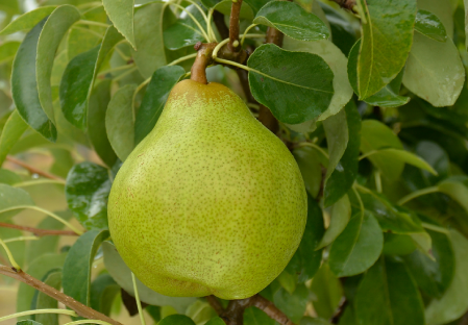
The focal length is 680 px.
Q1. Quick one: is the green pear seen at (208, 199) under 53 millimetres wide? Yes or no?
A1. No.

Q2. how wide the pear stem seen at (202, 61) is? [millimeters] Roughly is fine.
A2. 7 millimetres.

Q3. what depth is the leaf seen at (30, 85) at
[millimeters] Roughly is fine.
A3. 318 millimetres.

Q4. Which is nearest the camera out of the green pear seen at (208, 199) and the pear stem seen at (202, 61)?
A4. The green pear.

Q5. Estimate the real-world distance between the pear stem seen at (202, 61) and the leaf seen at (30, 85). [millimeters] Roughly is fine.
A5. 83 millimetres.

